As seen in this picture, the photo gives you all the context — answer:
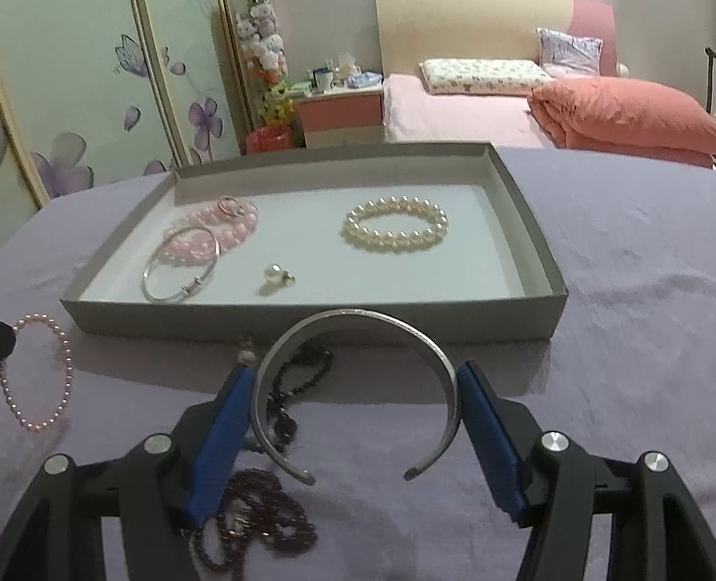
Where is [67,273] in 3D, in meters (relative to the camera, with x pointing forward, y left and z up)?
(0.301, 0.298, 0.015)

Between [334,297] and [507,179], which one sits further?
[507,179]

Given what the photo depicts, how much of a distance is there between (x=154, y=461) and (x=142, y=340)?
184 millimetres

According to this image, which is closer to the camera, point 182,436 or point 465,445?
point 182,436

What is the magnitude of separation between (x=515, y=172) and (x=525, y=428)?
1.056ft

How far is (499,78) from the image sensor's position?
1.48 meters

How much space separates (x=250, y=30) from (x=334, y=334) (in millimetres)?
2092

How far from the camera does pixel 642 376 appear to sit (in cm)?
16.0

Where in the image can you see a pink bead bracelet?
(231, 226)

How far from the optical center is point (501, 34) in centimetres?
163.3

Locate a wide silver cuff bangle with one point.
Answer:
[352,323]

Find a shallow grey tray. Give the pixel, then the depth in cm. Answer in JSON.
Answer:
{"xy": [532, 239], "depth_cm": 21.8}

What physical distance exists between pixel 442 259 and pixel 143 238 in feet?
0.88

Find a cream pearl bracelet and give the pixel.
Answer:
(394,223)

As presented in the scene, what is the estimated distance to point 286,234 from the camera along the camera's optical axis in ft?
0.96

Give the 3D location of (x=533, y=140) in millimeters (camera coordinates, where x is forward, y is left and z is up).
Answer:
(1125, -607, 514)

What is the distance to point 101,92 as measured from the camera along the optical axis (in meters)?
0.94

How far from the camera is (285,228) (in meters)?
0.30

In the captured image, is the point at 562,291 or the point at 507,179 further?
the point at 507,179

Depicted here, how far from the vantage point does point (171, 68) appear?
1.30 meters

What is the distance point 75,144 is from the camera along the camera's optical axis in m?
0.87
